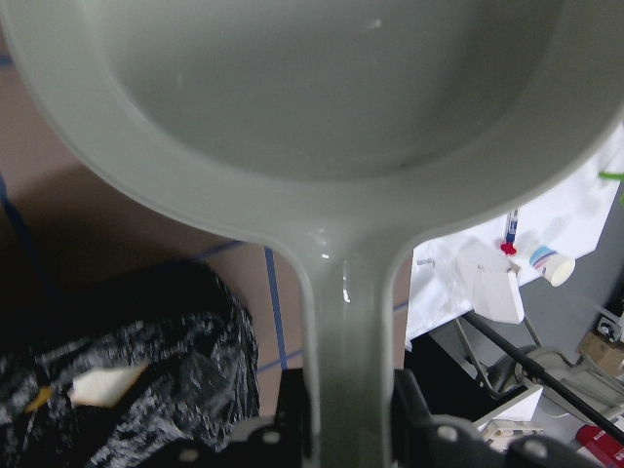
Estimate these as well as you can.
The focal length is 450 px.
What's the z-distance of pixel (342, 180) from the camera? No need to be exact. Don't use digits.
Two hundred three millimetres
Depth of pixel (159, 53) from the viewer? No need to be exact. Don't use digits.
One hundred ninety-three millimetres
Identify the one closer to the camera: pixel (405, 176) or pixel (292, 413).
Pixel (292, 413)
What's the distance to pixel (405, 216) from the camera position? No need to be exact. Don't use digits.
One hundred sixty-six millimetres
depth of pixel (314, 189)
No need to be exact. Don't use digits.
One hundred ninety-three millimetres
